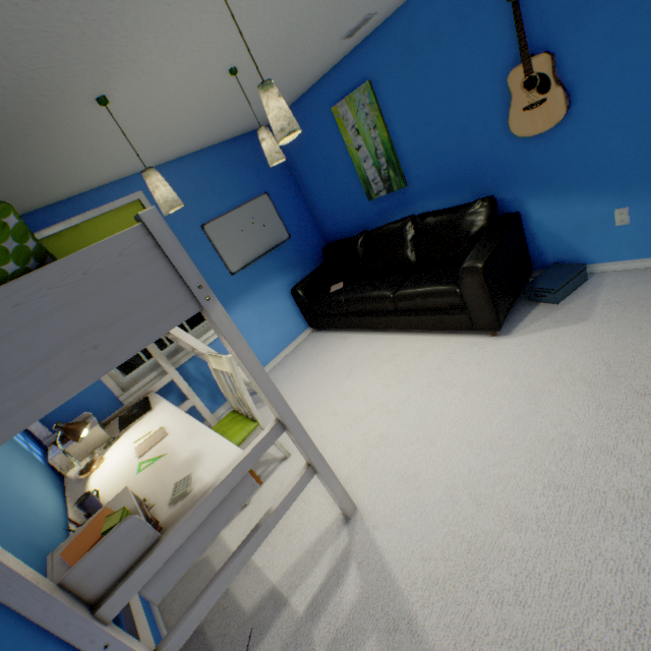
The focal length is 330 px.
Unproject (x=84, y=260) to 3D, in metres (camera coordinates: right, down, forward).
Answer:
(-0.81, -0.22, 1.10)

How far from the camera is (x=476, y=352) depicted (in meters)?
2.61

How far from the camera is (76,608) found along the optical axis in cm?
108

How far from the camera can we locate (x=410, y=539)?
165 centimetres

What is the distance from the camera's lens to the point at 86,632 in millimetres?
1096

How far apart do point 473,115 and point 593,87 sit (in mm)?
772

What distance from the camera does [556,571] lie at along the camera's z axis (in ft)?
4.27

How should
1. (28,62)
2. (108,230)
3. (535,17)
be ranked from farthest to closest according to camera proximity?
(108,230)
(535,17)
(28,62)

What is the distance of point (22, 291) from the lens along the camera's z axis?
1.00m

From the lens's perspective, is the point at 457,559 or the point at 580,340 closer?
the point at 457,559

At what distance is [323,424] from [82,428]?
1.67m

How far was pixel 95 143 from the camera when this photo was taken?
2.08 m

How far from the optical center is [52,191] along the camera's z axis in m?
2.47

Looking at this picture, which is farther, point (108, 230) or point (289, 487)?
point (108, 230)

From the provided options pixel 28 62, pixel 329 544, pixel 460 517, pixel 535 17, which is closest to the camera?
pixel 28 62

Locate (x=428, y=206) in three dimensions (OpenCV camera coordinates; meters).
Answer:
(1.07, -1.23, 3.37)

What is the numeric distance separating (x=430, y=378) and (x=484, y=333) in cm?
65

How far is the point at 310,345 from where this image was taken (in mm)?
4156

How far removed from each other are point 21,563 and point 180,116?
2636 millimetres

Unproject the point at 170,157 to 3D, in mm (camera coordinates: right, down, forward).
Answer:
(-1521, -1651, 3191)

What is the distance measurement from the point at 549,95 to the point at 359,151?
1.72 m

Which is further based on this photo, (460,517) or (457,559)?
(460,517)

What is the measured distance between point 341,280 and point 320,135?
5.46 ft
